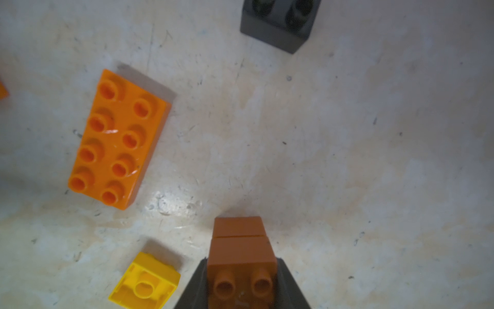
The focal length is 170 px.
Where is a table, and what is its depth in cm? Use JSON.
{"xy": [347, 160], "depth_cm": 11.0}
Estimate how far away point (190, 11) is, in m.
0.086
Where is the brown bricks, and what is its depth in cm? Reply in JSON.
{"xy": [242, 248], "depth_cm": 8.5}
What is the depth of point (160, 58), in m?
0.091
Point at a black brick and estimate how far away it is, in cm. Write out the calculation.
Pixel: (279, 24)
Edges: (240, 26), (312, 26)
Size in pixels = 312 - 240 = 72 px
Real size ≈ 3.3 cm
Depth = focal length * real size / size in pixels = 170 * 3.3 / 72 = 7.8 cm
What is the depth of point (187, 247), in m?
0.118
